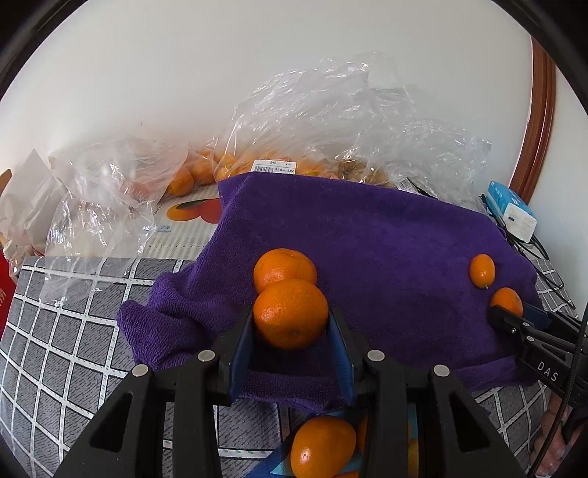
The small fruit at (482,270): less than 40 cm from camera? yes
At what distance from the camera does the mandarin at (290,313) appear? Use a full sentence. The mandarin at (290,313) appears at a camera distance of 10.2 cm.
Check which of the purple towel at (367,235) and pixel (111,313) is farther from the camera. Use a full sentence. Seen from the camera, of the purple towel at (367,235) and pixel (111,313) the further one is the purple towel at (367,235).
Could you check if pixel (389,261) is closer to the camera than 10 cm? no
